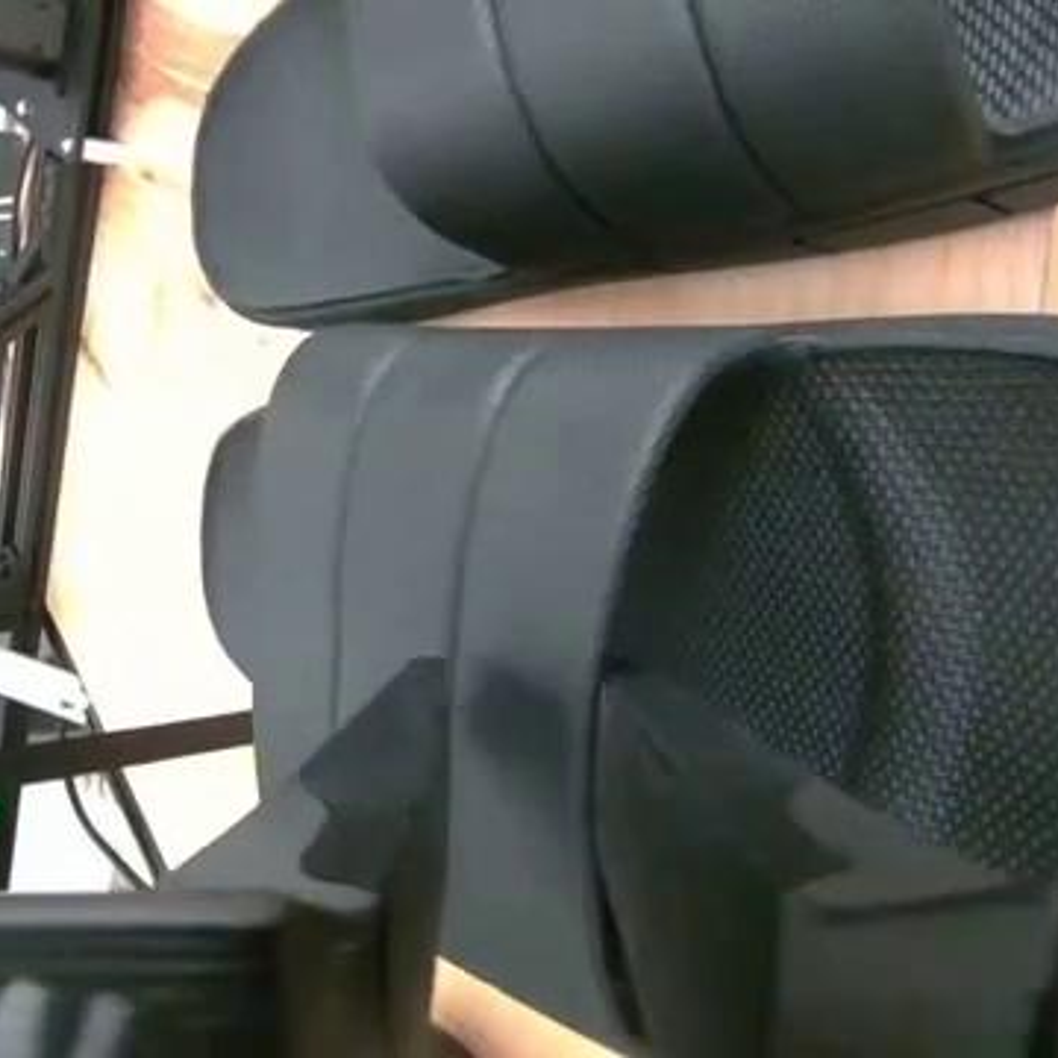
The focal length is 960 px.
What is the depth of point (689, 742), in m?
0.082
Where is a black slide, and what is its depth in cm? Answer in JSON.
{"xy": [471, 151], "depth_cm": 12.2}
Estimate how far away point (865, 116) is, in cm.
9.7
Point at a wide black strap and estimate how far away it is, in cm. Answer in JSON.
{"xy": [598, 130], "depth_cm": 11.1}
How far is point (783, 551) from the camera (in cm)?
11.6
